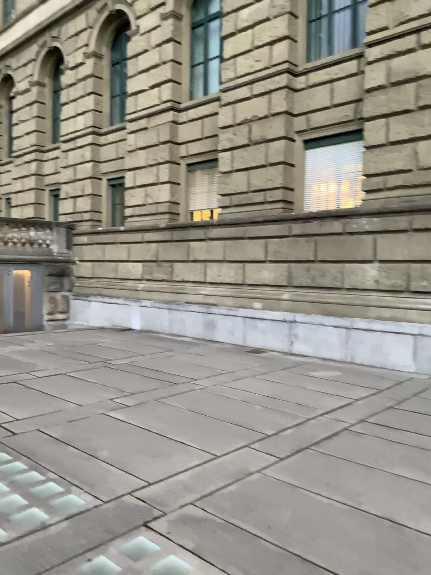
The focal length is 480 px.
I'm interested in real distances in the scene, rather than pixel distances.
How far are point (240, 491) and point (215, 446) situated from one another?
2.81 ft

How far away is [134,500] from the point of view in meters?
3.20

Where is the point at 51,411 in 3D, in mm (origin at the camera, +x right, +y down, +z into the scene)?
(-1705, 1358, 4988)

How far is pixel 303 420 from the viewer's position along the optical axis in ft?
16.1

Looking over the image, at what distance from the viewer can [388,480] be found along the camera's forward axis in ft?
11.8

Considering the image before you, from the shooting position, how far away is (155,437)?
4.36 m

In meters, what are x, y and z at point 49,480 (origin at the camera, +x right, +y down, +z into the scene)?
(-1.19, 1.44, 3.45)

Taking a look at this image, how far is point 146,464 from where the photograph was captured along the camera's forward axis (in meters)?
3.79

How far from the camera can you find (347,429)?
4.69 m

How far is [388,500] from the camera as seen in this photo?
3.27m

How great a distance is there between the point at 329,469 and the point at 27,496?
2252mm

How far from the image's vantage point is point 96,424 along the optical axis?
464 cm

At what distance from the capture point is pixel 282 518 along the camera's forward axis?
118 inches

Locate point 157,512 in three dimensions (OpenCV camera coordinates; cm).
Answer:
(-37, 148, 305)
